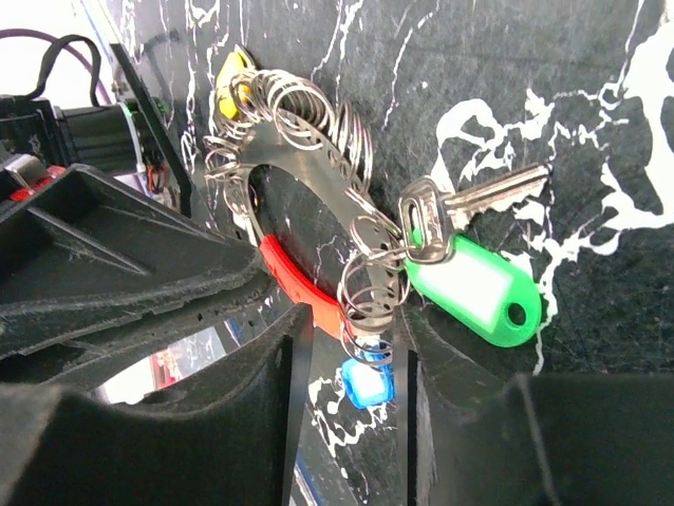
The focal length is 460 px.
To line the yellow tag at (237, 62) up vertically with the green-tagged key at (473, 284) in the picture, must the yellow tag at (237, 62) slide to the left?
(1) yes (2) no
(2)
Scanning the photo from top to bottom, do you reach the green-tagged key at (473, 284) after the yellow tag at (237, 62)?
(1) no (2) yes
(2)
In a depth map coloured red for near and blue for far, would the green-tagged key at (473, 284) be redder than the yellow tag at (237, 62)?
(1) no (2) yes
(2)
Suppose a robot drags the green-tagged key at (473, 284) a little to the left. Relative to the image, is that toward the centre or away from the centre?
(1) toward the centre (2) away from the centre
(1)
With only the camera's flash as light, would the yellow tag at (237, 62) receive more flash light than the green-tagged key at (473, 284)?
(1) no (2) yes
(1)
